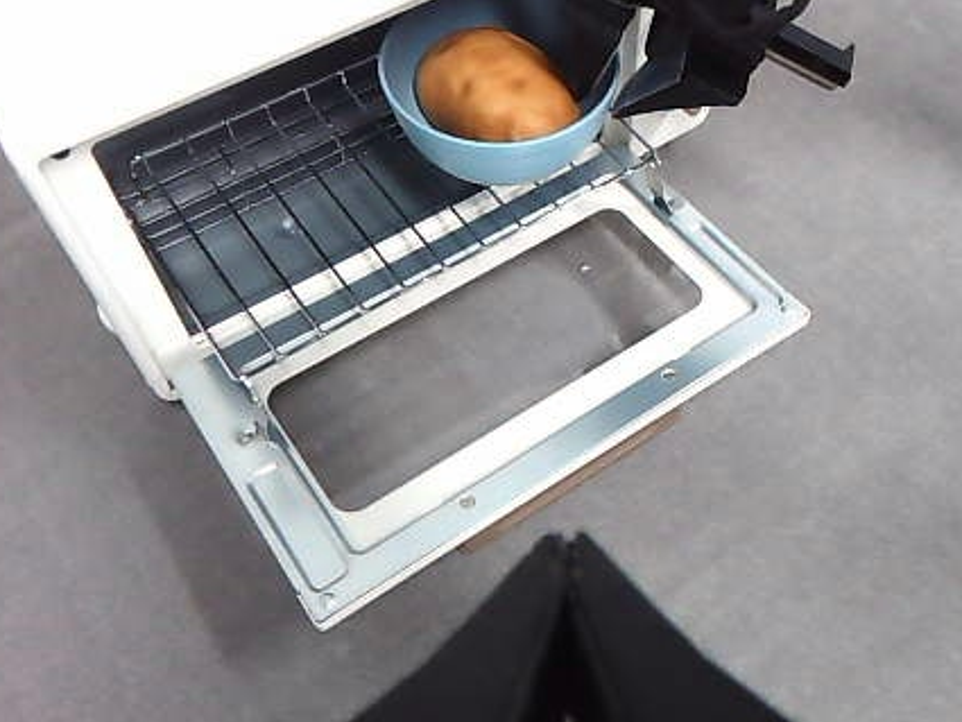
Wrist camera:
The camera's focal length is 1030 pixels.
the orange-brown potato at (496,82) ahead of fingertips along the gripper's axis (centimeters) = 42.5
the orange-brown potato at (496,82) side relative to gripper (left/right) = left
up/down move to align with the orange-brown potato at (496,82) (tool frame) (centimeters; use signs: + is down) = -2.2
